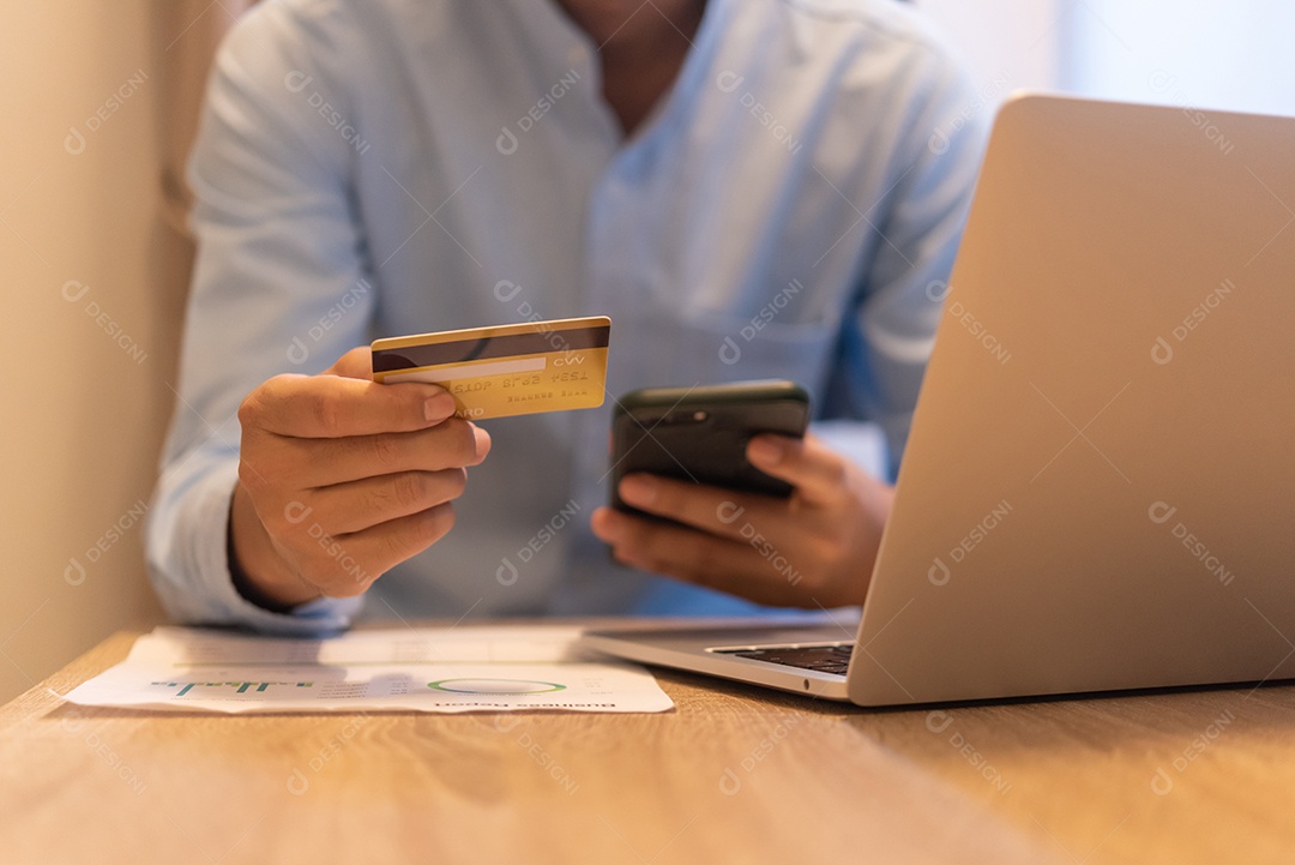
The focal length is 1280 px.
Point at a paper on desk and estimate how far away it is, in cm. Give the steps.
Location: (372, 672)
Edge pixels: (77, 688), (651, 678)
Size in the image = √((651 − 77)² + (688 − 678)²) = 574 px
True size ≈ 23.1 cm
Distance = focal length × true size / size in the image = 1280 × 23.1 / 574 = 51.5 cm
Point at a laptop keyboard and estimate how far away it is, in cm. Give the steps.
Location: (800, 656)
Edge pixels: (717, 652), (848, 659)
Size in the image = √((848 − 717)² + (659 − 652)²) = 131 px
True size ≈ 5.2 cm
Distance = focal length × true size / size in the image = 1280 × 5.2 / 131 = 50.8 cm
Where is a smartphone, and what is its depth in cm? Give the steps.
Location: (705, 433)
Edge pixels: (612, 448), (808, 418)
Size in the image = √((808 − 612)² + (448 − 418)²) = 198 px
True size ≈ 9.2 cm
Distance = focal length × true size / size in the image = 1280 × 9.2 / 198 = 59.5 cm
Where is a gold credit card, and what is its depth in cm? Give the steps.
Location: (505, 365)
Edge pixels: (373, 365), (606, 365)
Size in the image = 606 − 373 = 233 px
True size ≈ 8.5 cm
Distance = focal length × true size / size in the image = 1280 × 8.5 / 233 = 46.7 cm
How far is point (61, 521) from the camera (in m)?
0.853
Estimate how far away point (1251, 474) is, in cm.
43.8
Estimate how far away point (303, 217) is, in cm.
79.2
